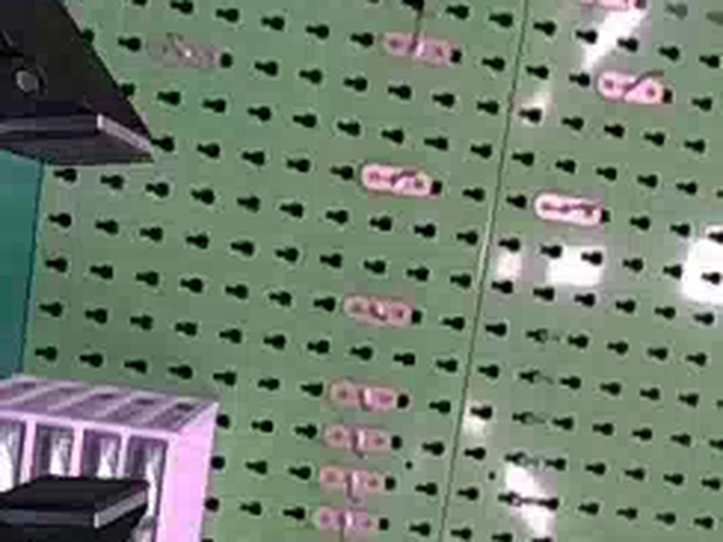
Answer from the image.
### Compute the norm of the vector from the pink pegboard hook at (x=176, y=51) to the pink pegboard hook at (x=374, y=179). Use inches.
10.0 in

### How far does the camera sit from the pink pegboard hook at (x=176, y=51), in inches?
27.2 in

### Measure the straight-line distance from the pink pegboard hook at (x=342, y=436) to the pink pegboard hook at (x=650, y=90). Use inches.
21.1 in

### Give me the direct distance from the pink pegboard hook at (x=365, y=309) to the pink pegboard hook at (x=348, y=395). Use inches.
4.0 in

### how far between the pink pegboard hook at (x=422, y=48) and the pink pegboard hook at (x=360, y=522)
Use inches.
21.5 in

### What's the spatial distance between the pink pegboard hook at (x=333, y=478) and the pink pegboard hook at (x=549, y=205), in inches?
15.9 in

